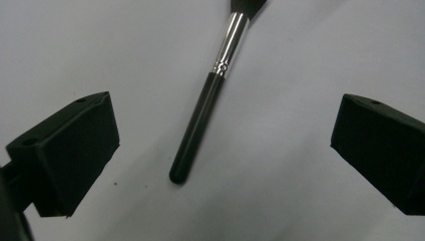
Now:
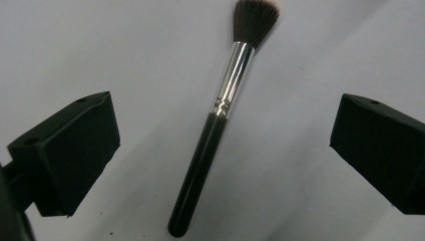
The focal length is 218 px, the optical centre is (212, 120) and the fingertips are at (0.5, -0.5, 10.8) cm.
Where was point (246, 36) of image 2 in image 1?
[242, 7]
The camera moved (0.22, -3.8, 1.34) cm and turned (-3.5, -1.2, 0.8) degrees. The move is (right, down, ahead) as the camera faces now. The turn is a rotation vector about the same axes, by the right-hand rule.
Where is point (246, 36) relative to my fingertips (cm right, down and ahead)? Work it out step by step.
Match in image 1: (242, 7)
Lens distortion: small
Corrected for the turn = (242, 7) rotated by (3.5, 1.2, -0.8) degrees = (246, -11)
Shift in y = -11 - 36 = -47 px
Pixels from centre = -11 - 120 = -131 px
Depth = (focal length * move down - pixels from centre * move ahead) / shift = (218 * (-3.8) - (-131) * 1.34) / (-47) = (-828.4 - (-175.54)) / (-47) = -652.86 / (-47) = 13.9 cm
Right of the camera = (x - centre x) * depth / focal length = (246 - 212) * 13.9 / 218 = 2.2 cm
Down from the camera = (y - centre y) * depth / focal length = (36 - 120) * 13.9 / 218 = -5.4 cm
Offset = (right, down, depth) - fingertips = (2.2, -5.4, 13.9) - (0.5, -0.5, 10.8) = (1.7, -4.9, 3.1) cm
Between the fingers? no
